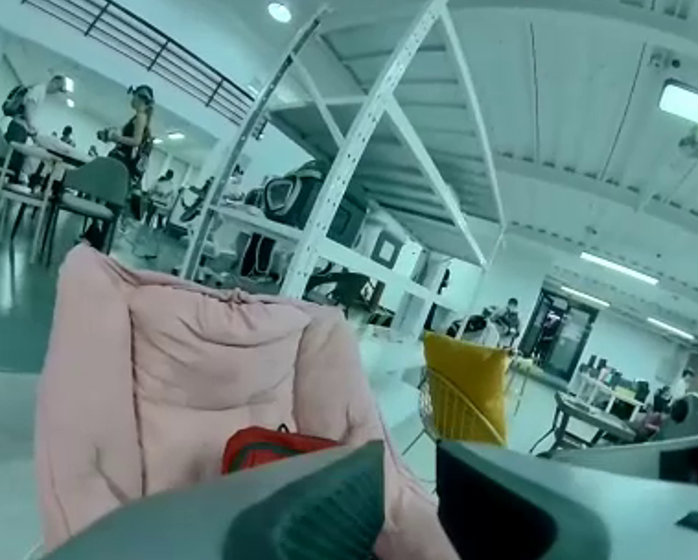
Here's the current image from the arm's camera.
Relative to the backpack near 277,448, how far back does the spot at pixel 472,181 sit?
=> 1.26 m
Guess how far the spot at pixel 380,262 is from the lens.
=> 1.22 m
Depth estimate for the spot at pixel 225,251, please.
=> 2.85 m
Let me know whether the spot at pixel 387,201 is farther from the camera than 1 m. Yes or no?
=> Yes
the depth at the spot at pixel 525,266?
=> 3.65 m
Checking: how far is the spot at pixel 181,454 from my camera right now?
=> 0.41 m
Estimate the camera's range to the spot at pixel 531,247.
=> 3.66 m
